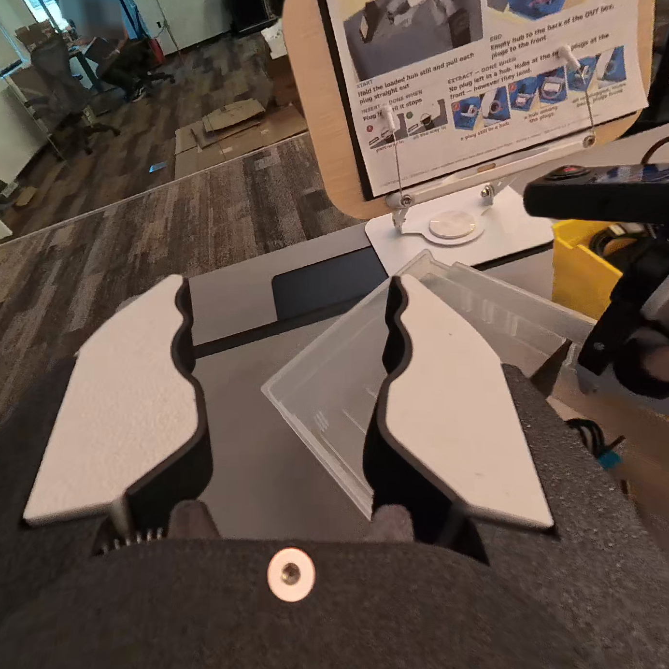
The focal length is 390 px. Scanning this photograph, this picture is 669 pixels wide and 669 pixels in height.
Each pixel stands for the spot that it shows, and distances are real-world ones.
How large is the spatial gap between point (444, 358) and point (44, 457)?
82 mm

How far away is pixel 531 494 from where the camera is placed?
0.069 m

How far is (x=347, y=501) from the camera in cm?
37.3

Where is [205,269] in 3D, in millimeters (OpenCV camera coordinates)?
(-656, -338, 1865)

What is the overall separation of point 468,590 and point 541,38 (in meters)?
0.484

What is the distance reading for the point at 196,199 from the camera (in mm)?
2362

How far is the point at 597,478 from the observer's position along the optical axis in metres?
0.073

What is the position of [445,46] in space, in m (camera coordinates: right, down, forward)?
(0.104, -0.278, 0.361)

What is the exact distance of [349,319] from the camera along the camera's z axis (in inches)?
15.40

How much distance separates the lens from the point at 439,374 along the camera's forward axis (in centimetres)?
9.0

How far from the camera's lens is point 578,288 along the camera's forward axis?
40.8 centimetres

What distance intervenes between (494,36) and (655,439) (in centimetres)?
38.5

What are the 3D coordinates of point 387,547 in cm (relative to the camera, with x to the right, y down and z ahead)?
(0.7, 2.8, 5.6)

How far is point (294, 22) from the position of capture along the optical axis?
334mm

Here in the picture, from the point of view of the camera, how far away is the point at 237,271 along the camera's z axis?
0.619 m
